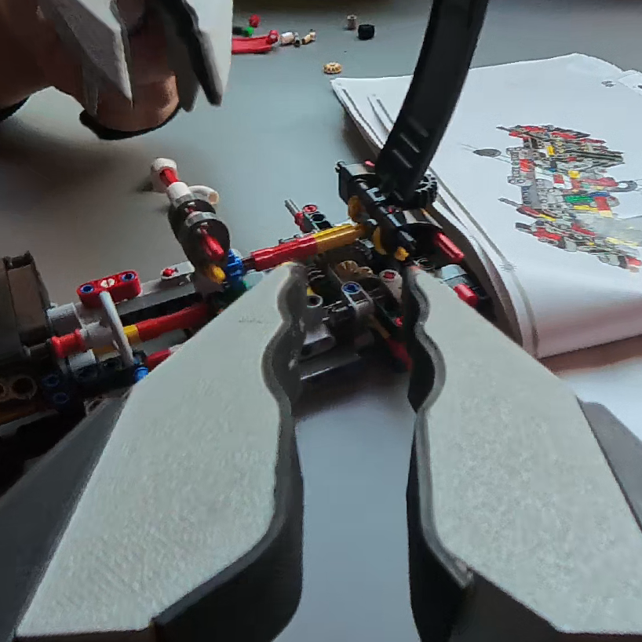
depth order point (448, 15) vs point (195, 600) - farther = Point (448, 15).
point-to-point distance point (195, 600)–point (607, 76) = 45.9 centimetres.
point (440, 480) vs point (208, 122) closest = Point (440, 480).
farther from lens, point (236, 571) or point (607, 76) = Point (607, 76).
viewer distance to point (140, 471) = 8.3 centimetres.
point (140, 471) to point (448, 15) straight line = 16.9 centimetres.
